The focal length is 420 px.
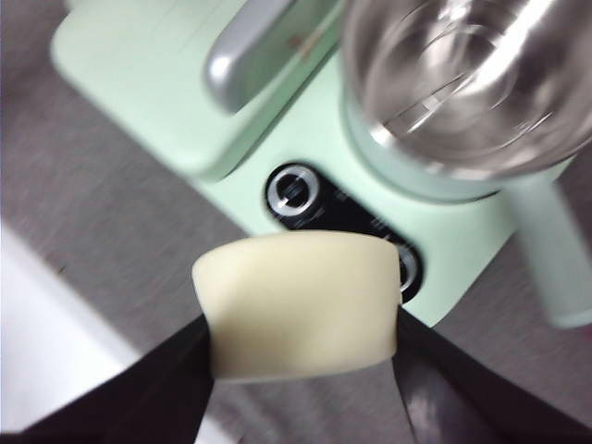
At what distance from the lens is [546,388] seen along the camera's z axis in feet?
1.068

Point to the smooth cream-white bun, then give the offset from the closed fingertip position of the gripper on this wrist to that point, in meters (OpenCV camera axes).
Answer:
(298, 303), offset (-0.002, -0.011, -0.028)

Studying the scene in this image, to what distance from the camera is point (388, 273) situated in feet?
0.349

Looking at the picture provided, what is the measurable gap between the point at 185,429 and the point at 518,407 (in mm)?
70

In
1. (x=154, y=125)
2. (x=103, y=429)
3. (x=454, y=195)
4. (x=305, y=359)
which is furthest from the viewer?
(x=154, y=125)

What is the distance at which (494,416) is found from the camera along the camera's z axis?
6.9cm

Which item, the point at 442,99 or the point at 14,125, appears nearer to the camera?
the point at 442,99

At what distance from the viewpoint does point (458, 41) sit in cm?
26.2

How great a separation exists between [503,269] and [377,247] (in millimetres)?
276

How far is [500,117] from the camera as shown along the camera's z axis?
0.874 feet

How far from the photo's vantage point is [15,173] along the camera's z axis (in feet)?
1.285

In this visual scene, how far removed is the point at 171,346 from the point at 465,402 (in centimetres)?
6.3

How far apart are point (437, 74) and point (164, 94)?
184 millimetres

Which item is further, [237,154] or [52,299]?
[52,299]

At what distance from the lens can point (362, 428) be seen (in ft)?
1.098

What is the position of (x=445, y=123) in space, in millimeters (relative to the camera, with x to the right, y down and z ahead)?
(91, -62, 268)

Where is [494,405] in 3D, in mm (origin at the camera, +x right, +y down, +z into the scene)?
(33, 32, 73)

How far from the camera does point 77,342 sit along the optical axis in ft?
1.207
